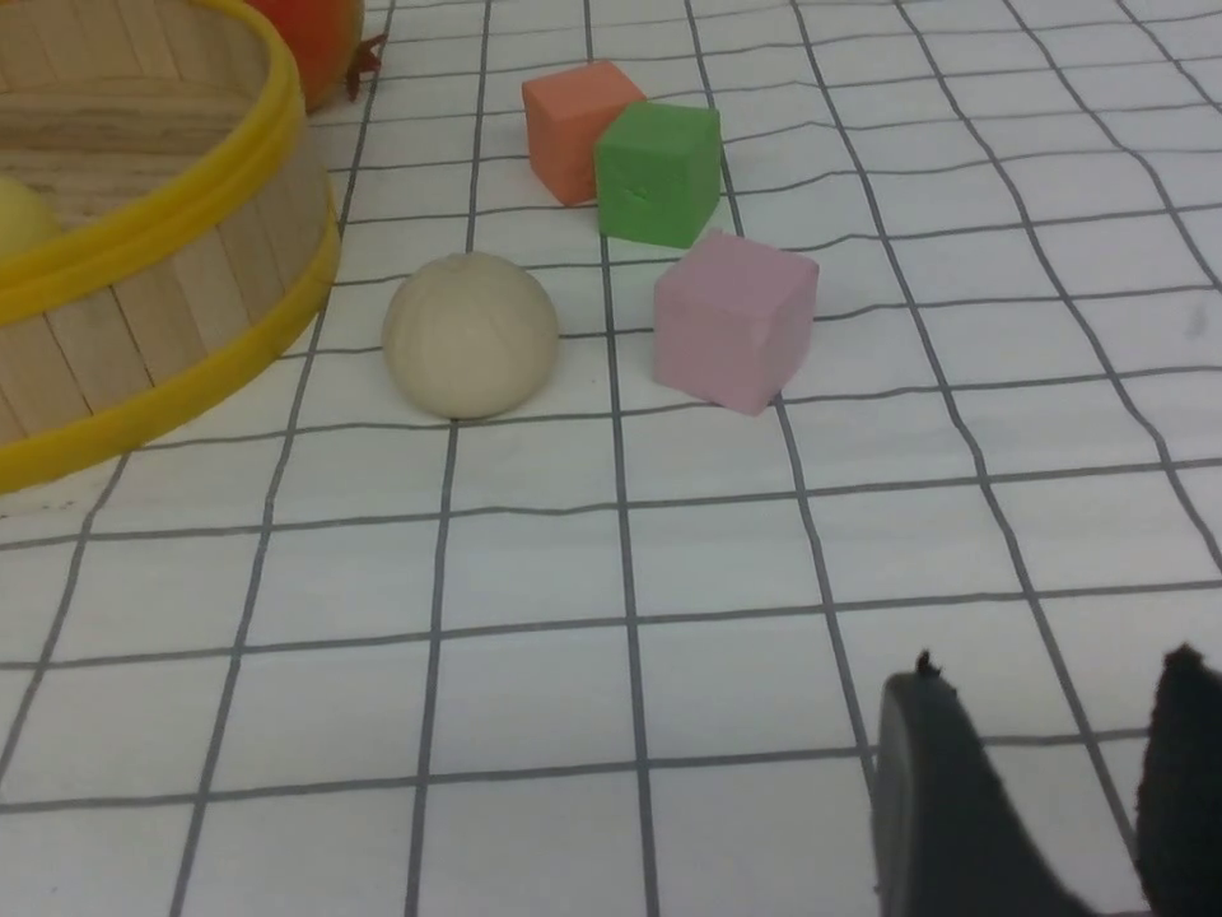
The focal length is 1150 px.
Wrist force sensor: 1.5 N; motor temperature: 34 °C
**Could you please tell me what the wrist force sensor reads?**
The wrist force sensor reads 1.5 N.

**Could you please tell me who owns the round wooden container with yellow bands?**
I'm sorry, but I can't tell from the photo who owns it.

**Across, is the beige bun at (470, 335) bigger than 2.8cm? Answer yes or no.**
Yes

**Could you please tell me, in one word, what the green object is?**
Cube.

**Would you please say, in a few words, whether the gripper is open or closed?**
It is open.

